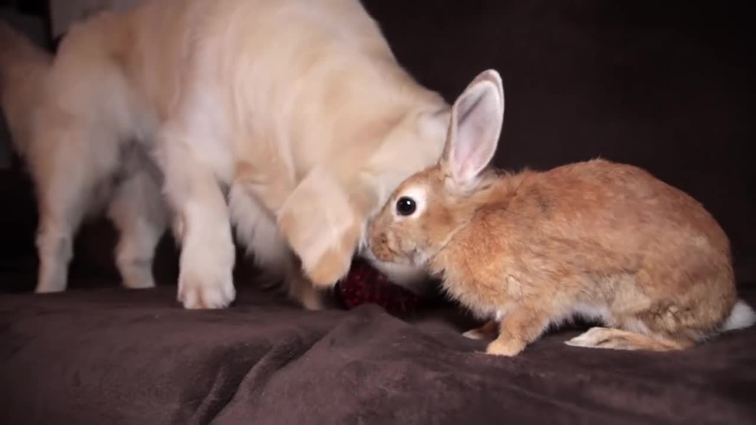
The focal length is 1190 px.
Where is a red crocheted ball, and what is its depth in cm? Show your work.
Pixel: (375, 290)
Edges: (342, 279), (420, 306)
Span in pixels = sqrt((420 - 342)**2 + (306 - 279)**2) = 83 px
Real span ~ 7.3 cm
Depth = focal length * real span / span in pixels = 1190 * 7.3 / 83 = 104.7 cm
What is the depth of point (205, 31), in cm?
122.5
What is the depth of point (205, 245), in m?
1.130
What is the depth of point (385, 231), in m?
0.934
